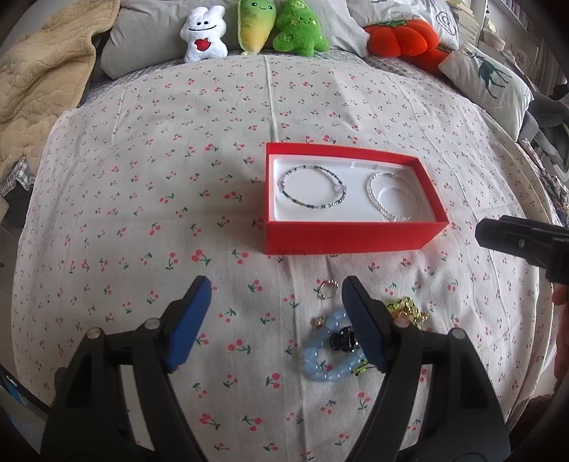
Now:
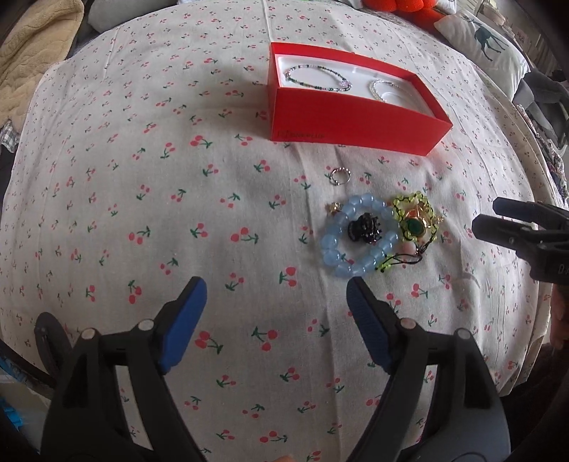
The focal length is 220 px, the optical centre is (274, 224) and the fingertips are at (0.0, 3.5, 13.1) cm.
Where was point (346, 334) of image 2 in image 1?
[317, 423]
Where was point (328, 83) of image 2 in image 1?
[322, 191]
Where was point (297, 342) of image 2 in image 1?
[277, 427]
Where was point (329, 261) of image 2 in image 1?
[309, 369]
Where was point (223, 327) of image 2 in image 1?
[220, 412]
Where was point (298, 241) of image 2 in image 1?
[284, 352]
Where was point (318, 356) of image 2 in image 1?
[293, 437]
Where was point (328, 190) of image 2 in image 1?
[315, 305]
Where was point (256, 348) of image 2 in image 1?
[245, 428]
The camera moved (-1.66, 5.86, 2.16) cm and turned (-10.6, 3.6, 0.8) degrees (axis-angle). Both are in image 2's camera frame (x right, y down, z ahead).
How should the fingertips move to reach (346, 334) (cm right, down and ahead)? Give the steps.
In image 1: (317, 423)
Lens distortion: too large to triangulate
Depth by eye ≈ 11.6 cm
Right of the camera ≈ 4.3 cm
Down from the camera ≈ 6.7 cm
Offset = (right, down, depth) - fingertips = (4.3, 6.7, 11.6) - (0.0, 3.5, 13.1) = (4.3, 3.2, -1.5) cm
If I closed now, would that point be between the fingertips? no
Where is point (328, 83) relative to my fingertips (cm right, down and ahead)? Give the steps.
In image 1: (322, 191)
Lens distortion: too large to triangulate
Depth by eye ≈ 15.5 cm
Right of the camera ≈ 4.5 cm
Down from the camera ≈ -12.1 cm
Offset = (right, down, depth) - fingertips = (4.5, -12.1, 15.5) - (0.0, 3.5, 13.1) = (4.5, -15.6, 2.4) cm
If I closed now, would that point be between the fingertips? no
